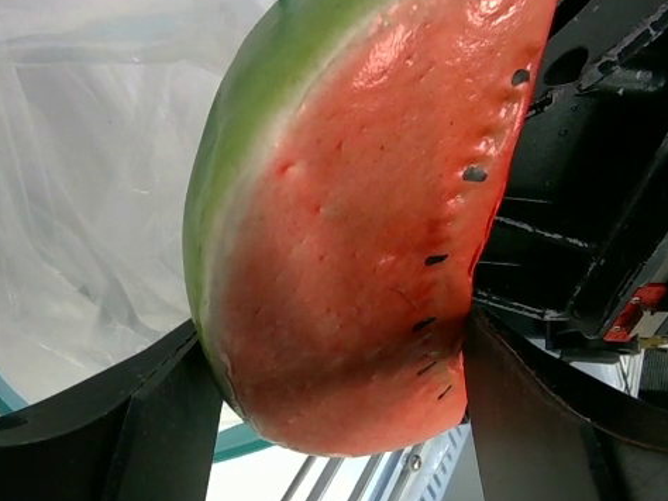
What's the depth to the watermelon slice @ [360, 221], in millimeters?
101
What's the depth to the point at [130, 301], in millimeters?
210
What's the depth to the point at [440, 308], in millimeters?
121
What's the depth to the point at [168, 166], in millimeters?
226
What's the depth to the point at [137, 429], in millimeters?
84
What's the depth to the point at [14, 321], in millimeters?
177
